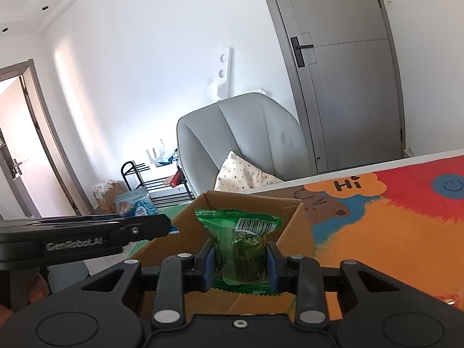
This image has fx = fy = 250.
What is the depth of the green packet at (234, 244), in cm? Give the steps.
True size ≈ 4.5 cm
Edge pixels: (228, 290), (239, 210)
Size in the image = √((239 - 228)² + (290 - 210)²) = 81 px
Depth = focal length × true size / size in the image = 250 × 4.5 / 81 = 13.9 cm
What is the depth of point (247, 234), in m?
0.128
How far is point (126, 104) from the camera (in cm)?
201.9
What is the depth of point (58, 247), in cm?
9.9
